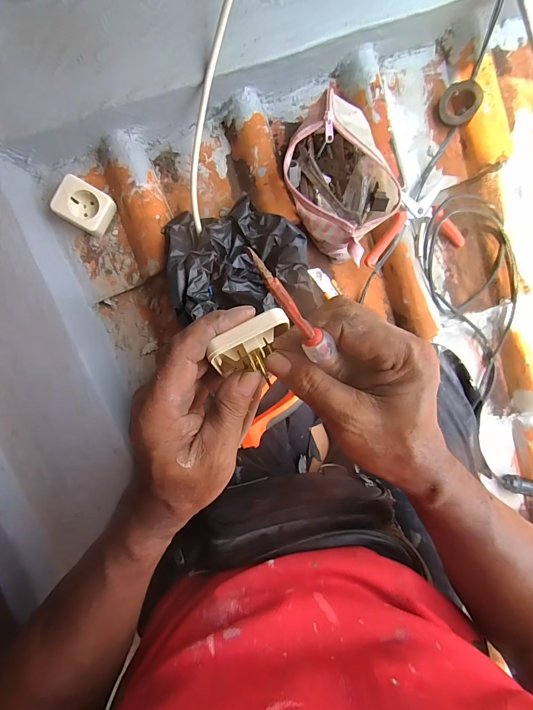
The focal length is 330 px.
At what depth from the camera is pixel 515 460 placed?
2.219 ft

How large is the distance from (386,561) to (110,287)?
0.484m

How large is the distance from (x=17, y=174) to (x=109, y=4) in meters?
0.231

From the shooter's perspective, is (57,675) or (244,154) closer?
(57,675)

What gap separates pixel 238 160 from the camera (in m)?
0.495

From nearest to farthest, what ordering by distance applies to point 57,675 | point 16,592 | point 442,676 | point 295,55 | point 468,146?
point 442,676 → point 57,675 → point 16,592 → point 295,55 → point 468,146

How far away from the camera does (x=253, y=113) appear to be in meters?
0.473

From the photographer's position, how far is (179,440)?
0.208m

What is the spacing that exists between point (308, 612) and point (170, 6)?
644mm

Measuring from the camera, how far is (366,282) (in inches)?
22.04

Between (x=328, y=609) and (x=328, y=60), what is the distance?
25.78 inches

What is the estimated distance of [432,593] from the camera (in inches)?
11.12

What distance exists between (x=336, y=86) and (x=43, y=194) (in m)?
0.462

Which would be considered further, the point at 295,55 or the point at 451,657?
the point at 295,55

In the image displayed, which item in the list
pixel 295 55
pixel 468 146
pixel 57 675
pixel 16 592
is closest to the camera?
pixel 57 675

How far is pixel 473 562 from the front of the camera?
254mm

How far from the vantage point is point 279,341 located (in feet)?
0.720

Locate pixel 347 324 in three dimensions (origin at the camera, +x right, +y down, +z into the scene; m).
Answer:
(0.048, -0.018, 0.199)

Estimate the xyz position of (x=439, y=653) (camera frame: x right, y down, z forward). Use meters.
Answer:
(0.110, 0.190, 0.213)

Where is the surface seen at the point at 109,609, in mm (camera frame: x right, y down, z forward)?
(-112, 182, 239)

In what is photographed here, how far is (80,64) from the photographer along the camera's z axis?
1.315 ft

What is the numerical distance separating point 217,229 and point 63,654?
1.485 feet

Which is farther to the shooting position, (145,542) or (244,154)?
(244,154)
